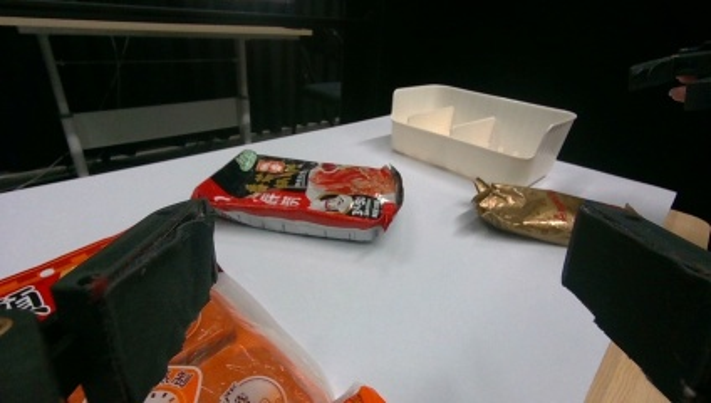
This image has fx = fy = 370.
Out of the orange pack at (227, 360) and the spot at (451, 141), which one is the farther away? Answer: spot at (451, 141)
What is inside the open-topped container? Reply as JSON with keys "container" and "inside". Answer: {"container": "plastic tray", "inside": "upright dividers"}
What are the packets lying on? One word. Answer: Table
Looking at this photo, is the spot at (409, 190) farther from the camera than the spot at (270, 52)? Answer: no
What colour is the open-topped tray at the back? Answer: The tray is an off-white cream colour.
